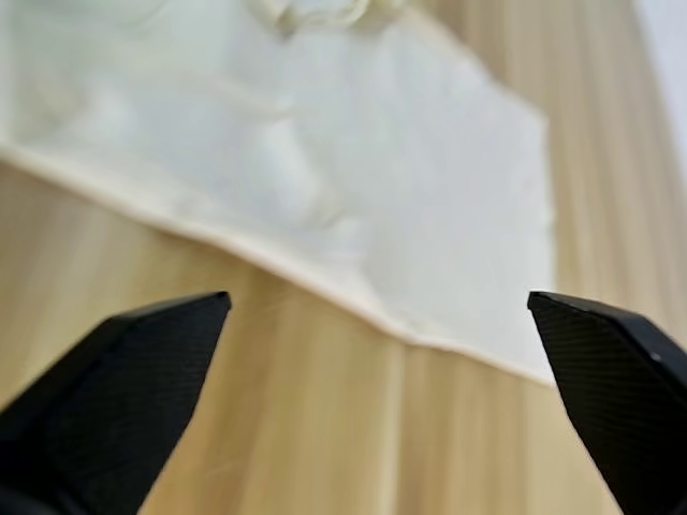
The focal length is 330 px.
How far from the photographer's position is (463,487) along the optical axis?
247 mm

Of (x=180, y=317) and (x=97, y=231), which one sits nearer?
(x=180, y=317)

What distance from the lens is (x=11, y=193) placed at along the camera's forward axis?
0.136m

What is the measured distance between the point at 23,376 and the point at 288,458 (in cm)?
12.5

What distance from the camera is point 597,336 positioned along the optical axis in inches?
2.61

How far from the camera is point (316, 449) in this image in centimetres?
18.9

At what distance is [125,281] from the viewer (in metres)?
0.153

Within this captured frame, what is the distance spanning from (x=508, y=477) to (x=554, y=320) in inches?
10.47

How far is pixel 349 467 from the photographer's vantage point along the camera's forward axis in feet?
0.652

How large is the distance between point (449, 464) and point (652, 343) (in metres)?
0.228

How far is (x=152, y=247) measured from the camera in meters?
0.163

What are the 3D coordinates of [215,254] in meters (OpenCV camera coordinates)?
(-0.075, -0.012, 0.179)

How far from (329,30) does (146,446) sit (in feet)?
1.034

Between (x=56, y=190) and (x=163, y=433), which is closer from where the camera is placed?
(x=163, y=433)

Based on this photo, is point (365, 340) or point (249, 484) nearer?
point (249, 484)

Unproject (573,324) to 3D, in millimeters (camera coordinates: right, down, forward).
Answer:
(50, 11, 74)

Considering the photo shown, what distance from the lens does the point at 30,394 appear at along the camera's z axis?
0.148 feet

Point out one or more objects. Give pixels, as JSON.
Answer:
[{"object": "T-shirt", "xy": [323, 161]}]
